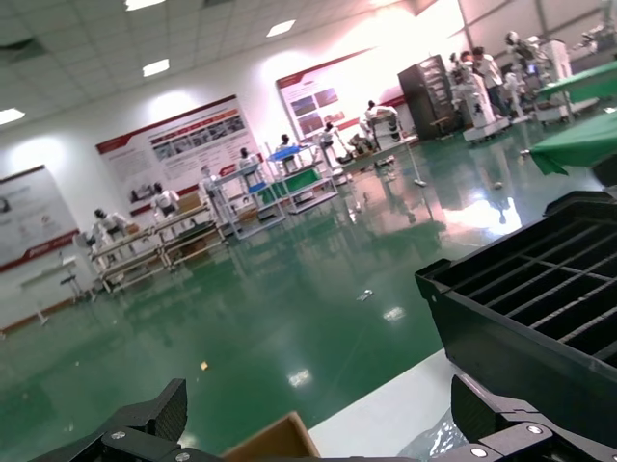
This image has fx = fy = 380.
Input: Between the spot at (224, 24) and the spot at (223, 15), how far is it? (Unit: cm)
Output: About 23 cm.
Input: Check: the spot at (438, 169) nearer than 700 cm to camera?
Output: Yes.
Input: In the actual world, the spot at (118, 244) is how far from the spot at (438, 169)? (Unit: cm)
Output: Looks like 495 cm.
Input: Of the spot at (118, 244) and the spot at (251, 122), which lies nearer to the camera?
Output: The spot at (118, 244), by the look of it.
Input: How far is the spot at (224, 24) from where the picture was taken? (Unit: cm)
Output: I'd say 567 cm.
Input: Between the spot at (616, 270) and the spot at (287, 95), how far is it? (Unit: cm)
Output: I'd say 710 cm.
